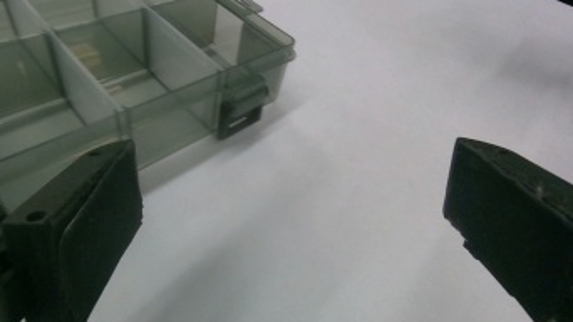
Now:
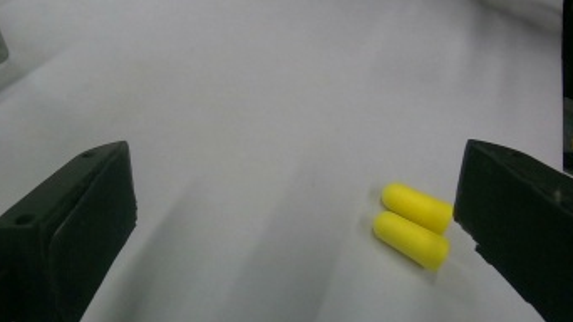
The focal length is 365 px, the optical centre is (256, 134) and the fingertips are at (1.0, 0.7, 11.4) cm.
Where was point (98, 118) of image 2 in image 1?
[338, 155]
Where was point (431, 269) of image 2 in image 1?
out of view
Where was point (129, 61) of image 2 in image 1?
[354, 116]
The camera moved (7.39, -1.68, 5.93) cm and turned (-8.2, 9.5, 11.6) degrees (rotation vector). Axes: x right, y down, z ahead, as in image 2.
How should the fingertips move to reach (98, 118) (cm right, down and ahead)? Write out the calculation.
In image 1: (338, 155)
Lens distortion: small
Corrected for the turn = (338, 155) rotated by (8.2, -9.5, -11.6) degrees = (274, 92)
Parallax in x = 274 - 98 = 176 px
Pixels from centre = 274 - 256 = 18 px
Depth = (focal length * move right - pixels from centre * move ahead) / parallax = (365 * 7.39 - 18 * 5.93) / 176 = (2697.35 - 106.74) / 176 = 2590.61 / 176 = 14.7 cm
Right of the camera = (x - centre x) * depth / focal length = (98 - 256) * 14.7 / 365 = -6.4 cm
Down from the camera = (y - centre y) * depth / focal length = (118 - 134) * 14.7 / 365 = -0.6 cm
Offset = (right, down, depth) - fingertips = (-6.4, -0.6, 14.7) - (1.0, 0.7, 11.4) = (-7.4, -1.3, 3.3) cm
Would the fingertips close on that exact spot? no
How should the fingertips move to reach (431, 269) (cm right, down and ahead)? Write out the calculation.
In image 1: out of view, so can't triangulate
Estimated depth ≈ 13.1 cm
Right of the camera = (x - centre x) * depth / focal length = (431 - 256) * 13.1 / 365 = 6.3 cm
Down from the camera = (y - centre y) * depth / focal length = (269 - 134) * 13.1 / 365 = 4.8 cm
Offset = (right, down, depth) - fingertips = (6.3, 4.8, 13.1) - (1.0, 0.7, 11.4) = (5.3, 4.1, 1.7) cm
Would the fingertips close on that exact spot? no
